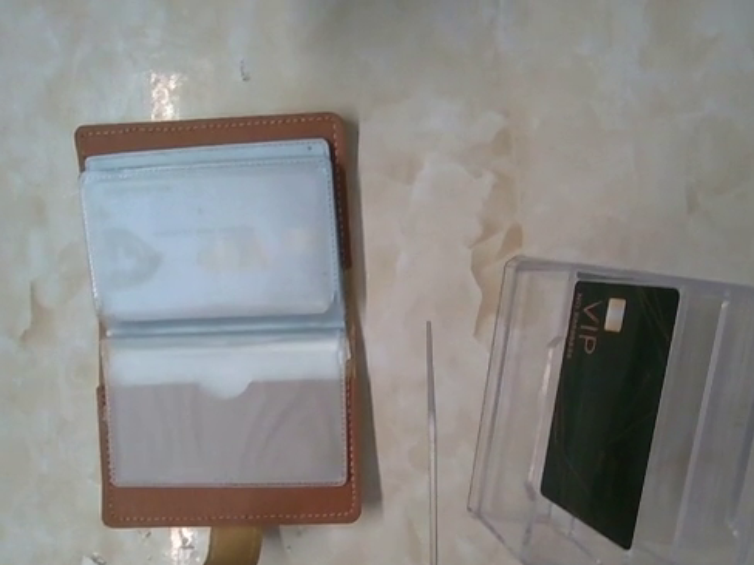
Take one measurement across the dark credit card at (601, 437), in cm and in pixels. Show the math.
True size ≈ 8.5 cm
Edge pixels: (586, 524), (628, 284)
Size in pixels = √((628 − 586)² + (524 − 284)²) = 244 px
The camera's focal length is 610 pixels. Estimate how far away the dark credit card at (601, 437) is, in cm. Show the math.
Depth = focal length × true size ÷ size in pixels = 610 × 8.5 ÷ 244 = 21.2 cm
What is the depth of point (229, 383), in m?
0.237
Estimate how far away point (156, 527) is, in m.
0.241
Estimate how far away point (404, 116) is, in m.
0.232
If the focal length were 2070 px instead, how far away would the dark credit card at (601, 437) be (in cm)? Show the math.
Depth = focal length × true size ÷ size in pixels = 2070 × 8.5 ÷ 244 = 72.1 cm
